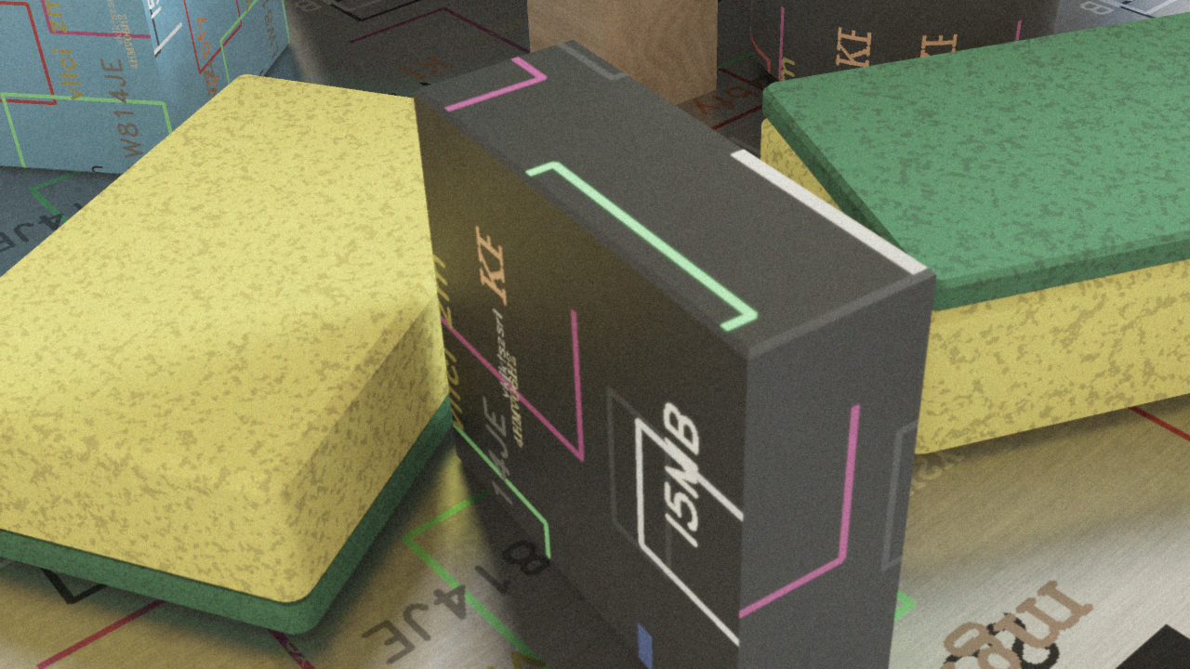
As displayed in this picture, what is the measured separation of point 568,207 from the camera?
0.187 m

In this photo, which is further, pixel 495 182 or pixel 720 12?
pixel 720 12

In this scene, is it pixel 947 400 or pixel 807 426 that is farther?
pixel 947 400

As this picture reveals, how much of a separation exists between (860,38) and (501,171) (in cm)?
15.8

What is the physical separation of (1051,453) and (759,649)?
0.280 feet

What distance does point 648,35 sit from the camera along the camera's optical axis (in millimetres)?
343

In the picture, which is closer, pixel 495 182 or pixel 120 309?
pixel 495 182

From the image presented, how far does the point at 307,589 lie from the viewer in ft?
0.727

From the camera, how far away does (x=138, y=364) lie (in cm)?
23.0

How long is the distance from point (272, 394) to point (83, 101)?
0.456 ft

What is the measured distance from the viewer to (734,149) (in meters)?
0.197

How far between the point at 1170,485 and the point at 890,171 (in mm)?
70

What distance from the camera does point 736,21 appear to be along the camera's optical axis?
0.395 meters

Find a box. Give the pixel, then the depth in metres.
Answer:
[674,365], 0.177 metres

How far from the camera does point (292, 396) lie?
22.3 centimetres

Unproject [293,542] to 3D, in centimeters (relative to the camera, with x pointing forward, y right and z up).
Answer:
(21.5, -4.4, -3.0)

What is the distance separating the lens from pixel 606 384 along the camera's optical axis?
0.195 meters

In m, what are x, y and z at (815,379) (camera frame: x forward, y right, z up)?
(0.171, 0.025, -0.005)
